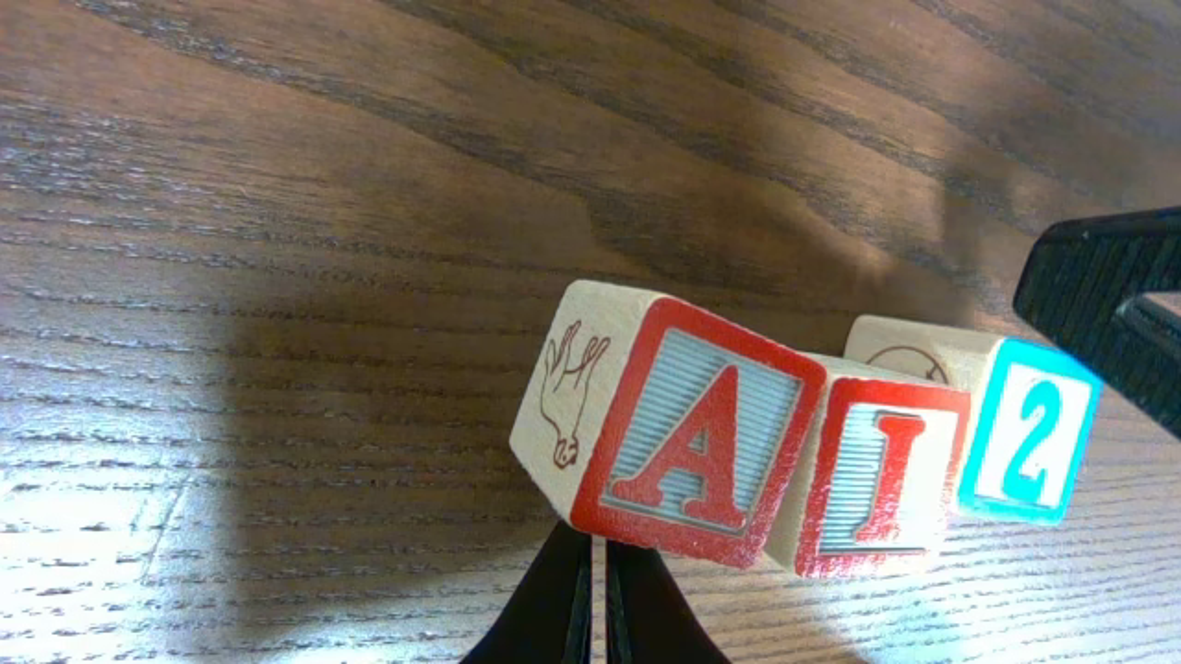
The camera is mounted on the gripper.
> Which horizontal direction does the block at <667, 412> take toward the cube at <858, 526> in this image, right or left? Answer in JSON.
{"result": "right"}
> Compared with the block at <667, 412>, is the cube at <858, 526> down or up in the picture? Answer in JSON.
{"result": "down"}
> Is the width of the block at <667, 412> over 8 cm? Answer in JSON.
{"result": false}
